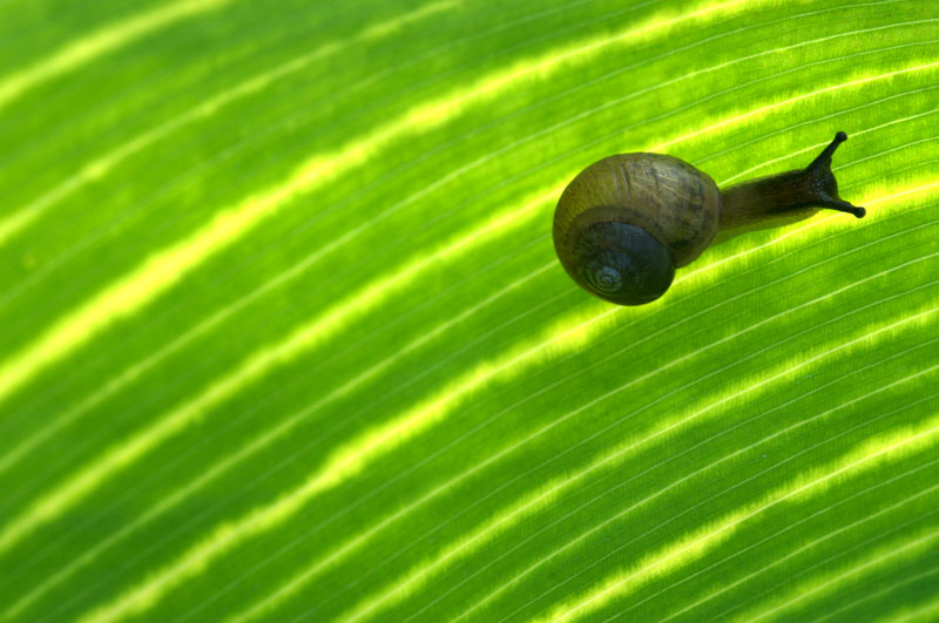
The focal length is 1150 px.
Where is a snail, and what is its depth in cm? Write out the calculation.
Pixel: (673, 218)
Edges: (555, 244), (835, 181)
Size in the image = √((835 - 555)² + (244 - 181)²) = 287 px
Physical size ≈ 2.1 cm
Distance from the camera = focal length × physical size / size in the image = 1150 × 2.1 / 287 = 8.4 cm
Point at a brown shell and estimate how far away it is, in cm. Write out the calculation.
Pixel: (644, 202)
Edges: (562, 194), (720, 209)
Size in the image = √((720 - 562)² + (209 - 194)²) = 159 px
Physical size ≈ 1.2 cm
Distance from the camera = focal length × physical size / size in the image = 1150 × 1.2 / 159 = 8.7 cm
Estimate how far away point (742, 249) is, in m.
0.09
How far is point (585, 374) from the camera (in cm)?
9.3
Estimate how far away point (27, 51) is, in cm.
8.4
